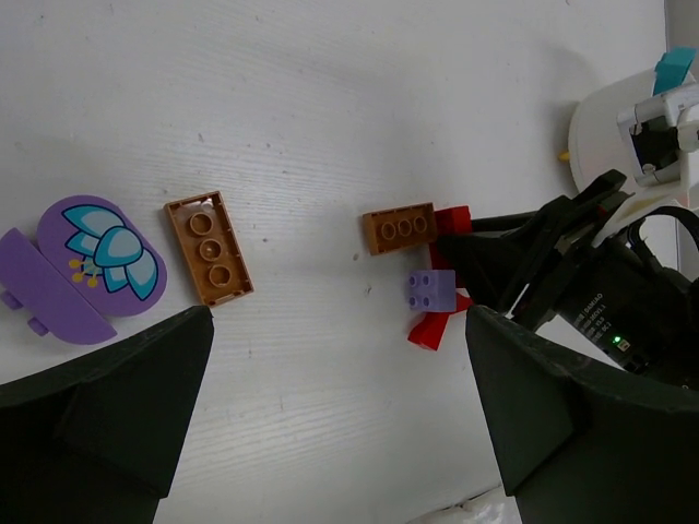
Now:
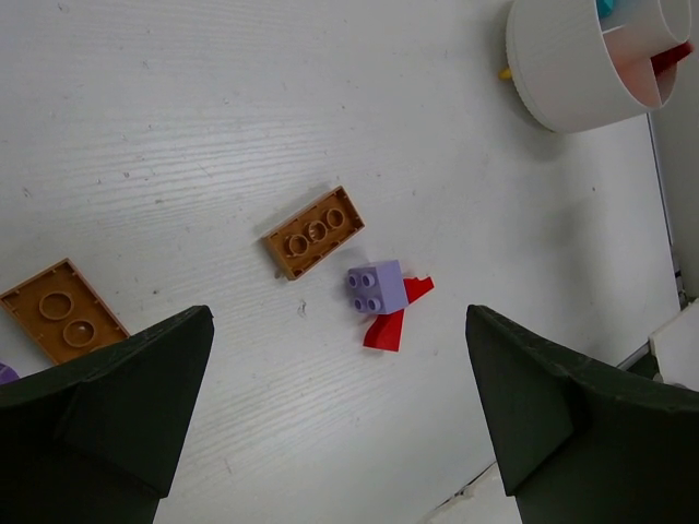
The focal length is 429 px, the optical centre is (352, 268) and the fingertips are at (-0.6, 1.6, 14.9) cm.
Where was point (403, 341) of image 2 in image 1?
[442, 344]
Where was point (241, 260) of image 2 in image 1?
[338, 232]
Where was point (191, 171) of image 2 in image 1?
[314, 156]
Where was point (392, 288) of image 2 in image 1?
[446, 292]
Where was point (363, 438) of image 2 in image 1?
[390, 419]
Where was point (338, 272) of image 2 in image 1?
[404, 269]
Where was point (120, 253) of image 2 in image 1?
[249, 202]
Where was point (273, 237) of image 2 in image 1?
[373, 216]
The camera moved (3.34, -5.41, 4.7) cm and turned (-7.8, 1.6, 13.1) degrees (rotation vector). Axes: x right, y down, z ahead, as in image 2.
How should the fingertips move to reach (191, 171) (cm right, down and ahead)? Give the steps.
Same point in image 1: (314, 156)
Lens distortion: small
Without the rotation = (314, 156) rotated by (7.8, -1.6, -13.1) degrees = (267, 105)
Shift in x = 267 - 191 = 76 px
Pixels from centre = 267 - 352 = -85 px
Depth = (focal length × move right - pixels from centre × move ahead) / shift = (429 × 3.34 - (-85) × 4.7) / 76 = (1432.86 - (-399.5)) / 76 = 1832.36 / 76 = 24.1 cm
Right of the camera = (x - centre x) × depth / focal length = (191 - 352) × 24.1 / 429 = -9.0 cm
Down from the camera = (y - centre y) × depth / focal length = (171 - 268) × 24.1 / 429 = -5.4 cm
From the fingertips = (right, down, depth) - fingertips = (-9.0, -5.4, 24.1) - (-0.6, 1.6, 14.9) = (-8.4, -7.0, 9.2) cm
Between the fingers? no
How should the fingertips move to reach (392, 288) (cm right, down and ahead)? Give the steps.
Same point in image 1: (446, 292)
Lens distortion: small
Without the rotation = (446, 292) rotated by (7.8, -1.6, -13.1) degrees = (430, 213)
Shift in y = 213 - 288 = -75 px
Pixels from centre = 213 - 268 = -55 px
Depth = (focal length × move down - pixels from centre × move ahead) / shift = (429 × (-5.41) - (-55) × 4.7) / (-75) = (-2320.89 - (-258.5)) / (-75) = -2062.39 / (-75) = 27.5 cm
Right of the camera = (x - centre x) × depth / focal length = (392 - 352) × 27.5 / 429 = 2.6 cm
Down from the camera = (y - centre y) × depth / focal length = (288 - 268) × 27.5 / 429 = 1.3 cm
From the fingertips = (right, down, depth) - fingertips = (2.6, 1.3, 27.5) - (-0.6, 1.6, 14.9) = (3.2, -0.3, 12.6) cm
Between the fingers? no
